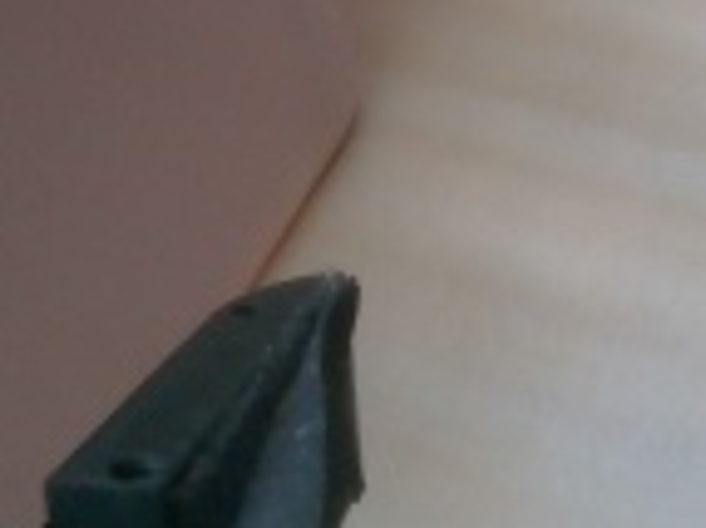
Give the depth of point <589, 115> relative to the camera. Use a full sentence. From where the picture was taken, point <589, 115> is about 18.7 cm away.
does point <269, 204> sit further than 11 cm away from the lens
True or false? True
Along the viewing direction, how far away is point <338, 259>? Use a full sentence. From the viewpoint of this photo, point <338, 259> is 18.8 cm away.
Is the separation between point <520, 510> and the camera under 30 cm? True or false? True
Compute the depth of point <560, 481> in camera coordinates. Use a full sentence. Point <560, 481> lies at roughly 15.7 cm from the camera.
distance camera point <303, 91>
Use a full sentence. Relative to the camera, point <303, 91> sits at a depth of 18.2 cm.
